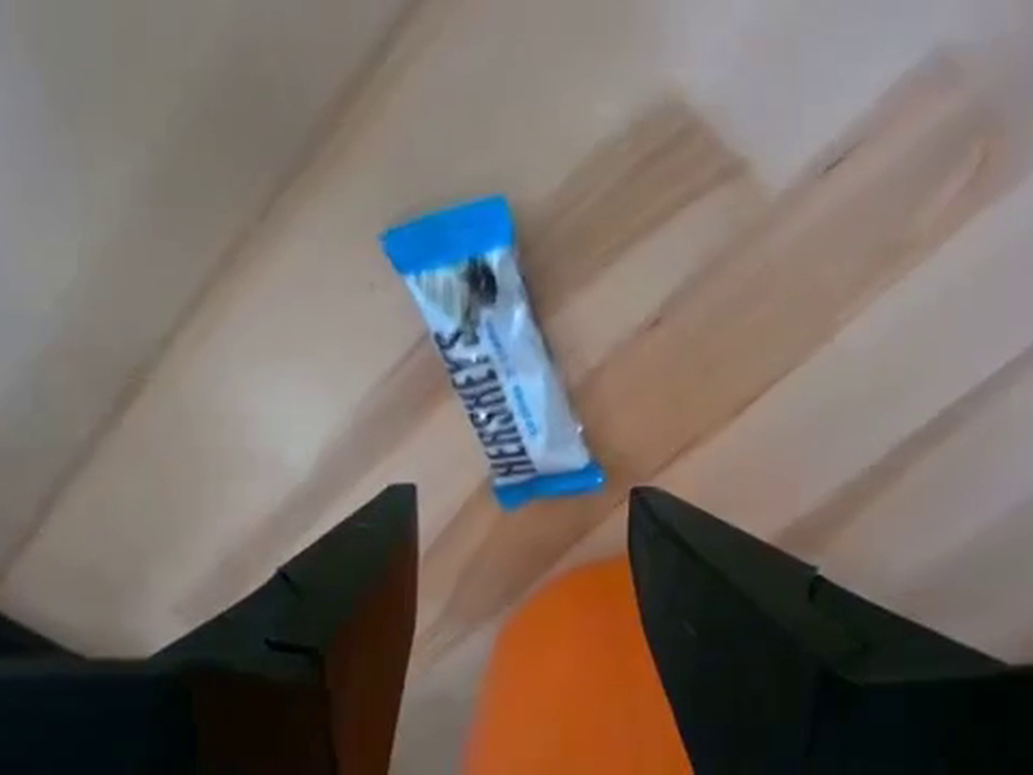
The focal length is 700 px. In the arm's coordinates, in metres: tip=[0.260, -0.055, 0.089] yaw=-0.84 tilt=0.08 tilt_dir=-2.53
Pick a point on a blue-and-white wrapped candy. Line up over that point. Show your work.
Blue-and-white wrapped candy: pixel (489, 386)
Spot straight below the gripper: (504, 333)
Gap right in the image ≈ -0.004 m
Gap up in the image ≈ -0.017 m
Image right, in the arm's axes = (cos(yaw), sin(yaw)) = (cos(-0.84), sin(-0.84)) = (0.667, -0.745)
Image up, in the arm's axes = (-sin(yaw), cos(yaw)) = (0.745, 0.667)
Move = gap right × image right + gap up × image up = -0.004 × (0.667, -0.745) + (-0.017) × (0.745, 0.667) = (-0.015, -0.008) m
New position = tip + move = (0.260, -0.055) + (-0.015, -0.008) = (0.245, -0.063) m
Length of the move = √((-0.015)² + (-0.008)²) = 0.017 m
Already lined up (within 0.02 m)? 0.017 < 0.02, so yes
